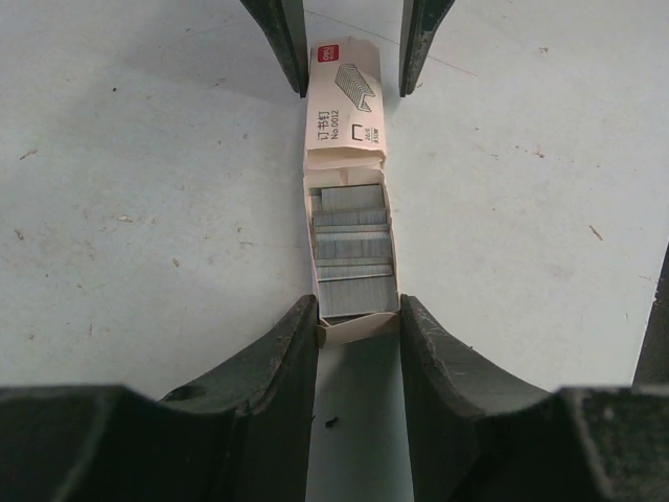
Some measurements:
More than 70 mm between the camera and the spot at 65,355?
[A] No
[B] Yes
B
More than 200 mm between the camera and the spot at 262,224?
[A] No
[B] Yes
A
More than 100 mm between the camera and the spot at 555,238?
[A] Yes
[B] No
A
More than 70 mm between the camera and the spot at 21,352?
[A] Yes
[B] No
A
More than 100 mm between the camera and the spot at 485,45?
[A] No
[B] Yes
B
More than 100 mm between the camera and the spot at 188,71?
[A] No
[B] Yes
B
